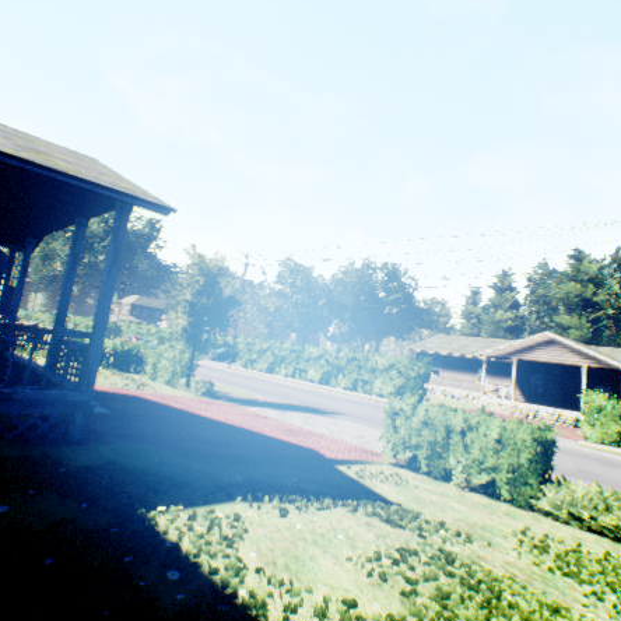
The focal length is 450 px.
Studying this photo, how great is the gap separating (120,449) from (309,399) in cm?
1951

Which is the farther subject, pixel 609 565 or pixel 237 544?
pixel 609 565

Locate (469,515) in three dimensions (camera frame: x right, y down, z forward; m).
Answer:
(2.94, 3.78, 8.55)

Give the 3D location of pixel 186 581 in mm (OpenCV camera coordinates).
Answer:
(-1022, 2226, 3850)

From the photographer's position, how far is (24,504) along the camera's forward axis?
489cm

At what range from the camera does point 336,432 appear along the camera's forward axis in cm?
1639

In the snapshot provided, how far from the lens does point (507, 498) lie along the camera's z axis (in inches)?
401

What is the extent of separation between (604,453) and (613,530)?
1388 centimetres

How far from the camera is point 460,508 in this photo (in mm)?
9053

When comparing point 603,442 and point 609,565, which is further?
point 603,442

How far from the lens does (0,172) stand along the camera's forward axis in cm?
733

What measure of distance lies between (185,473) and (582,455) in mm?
18790

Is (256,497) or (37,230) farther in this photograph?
(37,230)

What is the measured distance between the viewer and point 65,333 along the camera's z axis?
7505mm

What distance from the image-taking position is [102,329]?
7864 mm

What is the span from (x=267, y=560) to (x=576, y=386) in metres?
40.1

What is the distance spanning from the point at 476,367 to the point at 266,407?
97.8 feet

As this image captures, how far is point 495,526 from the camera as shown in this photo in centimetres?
809

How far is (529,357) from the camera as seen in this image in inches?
1404

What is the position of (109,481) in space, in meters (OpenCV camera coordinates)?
(-2.59, 2.19, 5.93)

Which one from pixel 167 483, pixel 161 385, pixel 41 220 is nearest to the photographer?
pixel 167 483

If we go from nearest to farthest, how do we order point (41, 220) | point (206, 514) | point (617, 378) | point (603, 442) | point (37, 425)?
point (206, 514)
point (37, 425)
point (41, 220)
point (603, 442)
point (617, 378)

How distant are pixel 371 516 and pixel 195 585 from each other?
328 centimetres
